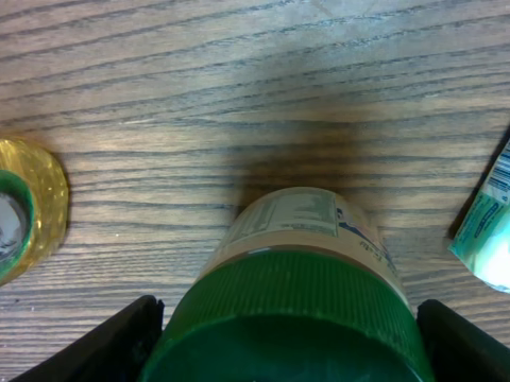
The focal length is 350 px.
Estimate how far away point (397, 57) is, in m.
0.126
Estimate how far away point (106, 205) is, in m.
0.148
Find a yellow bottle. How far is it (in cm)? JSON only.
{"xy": [15, 186], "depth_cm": 12.2}
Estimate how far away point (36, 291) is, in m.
0.162
